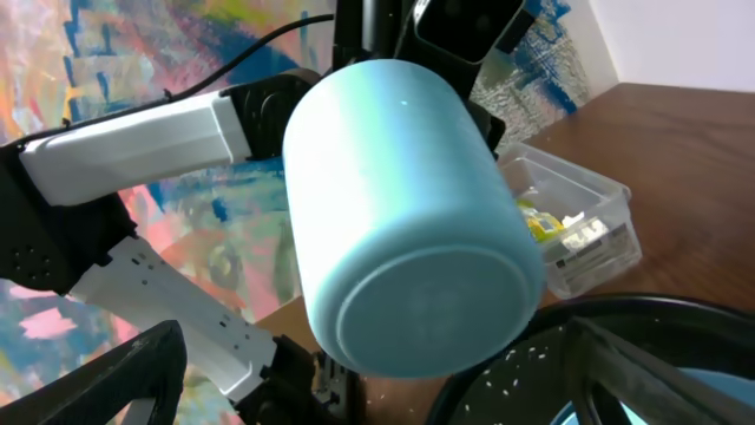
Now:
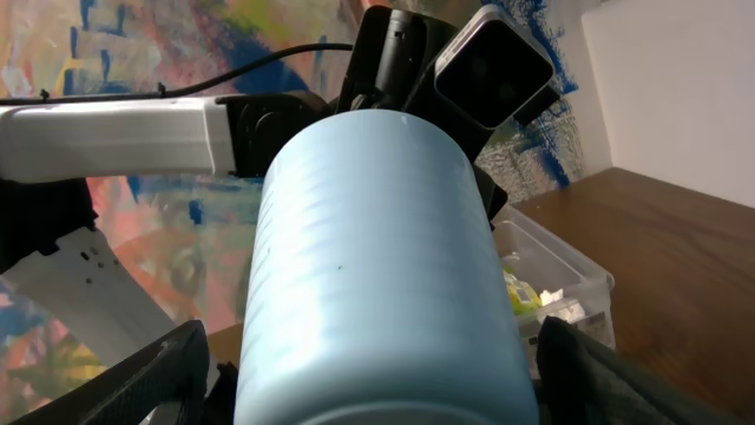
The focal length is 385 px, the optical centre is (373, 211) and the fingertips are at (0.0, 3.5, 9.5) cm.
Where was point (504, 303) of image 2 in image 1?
[503, 184]
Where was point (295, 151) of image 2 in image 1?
[305, 108]
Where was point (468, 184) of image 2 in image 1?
[458, 104]
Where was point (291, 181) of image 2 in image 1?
[308, 129]
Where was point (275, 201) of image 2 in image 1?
[297, 150]
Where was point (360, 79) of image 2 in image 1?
[347, 45]
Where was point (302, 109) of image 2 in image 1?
[299, 85]
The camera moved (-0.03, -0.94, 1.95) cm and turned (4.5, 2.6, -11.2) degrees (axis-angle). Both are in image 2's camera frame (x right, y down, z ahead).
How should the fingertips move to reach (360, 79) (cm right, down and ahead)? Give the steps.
Match in image 1: (347, 45)
Lens distortion: small
Corrected for the turn = (347, 45) rotated by (-4.5, -2.6, 11.2) degrees = (360, 76)
Parallax in y = 76 - 79 = -3 px, too small to triangulate
Depth by eye ≈ 25.4 cm
Right of the camera = (x - centre x) · depth / focal length = (360 - 373) · 25.4 / 385 = -0.9 cm
Down from the camera = (y - centre y) · depth / focal length = (79 - 211) · 25.4 / 385 = -8.7 cm
Offset = (right, down, depth) - fingertips = (-0.9, -8.7, 25.4) - (0.0, 3.5, 9.5) = (-0.9, -12.2, 15.9) cm
Between the fingers? no
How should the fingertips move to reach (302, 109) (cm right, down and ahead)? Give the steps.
Match in image 1: (299, 85)
Lens distortion: small
Corrected for the turn = (299, 85) rotated by (-4.5, -2.6, 11.2) degrees = (305, 103)
Parallax in y = 103 - 109 = -6 px, too small to triangulate
Depth by eye ≈ 25.2 cm
Right of the camera = (x - centre x) · depth / focal length = (302 - 373) · 25.2 / 385 = -4.6 cm
Down from the camera = (y - centre y) · depth / focal length = (109 - 211) · 25.2 / 385 = -6.7 cm
Offset = (right, down, depth) - fingertips = (-4.6, -6.7, 25.2) - (0.0, 3.5, 9.5) = (-4.6, -10.2, 15.7) cm
Between the fingers? no
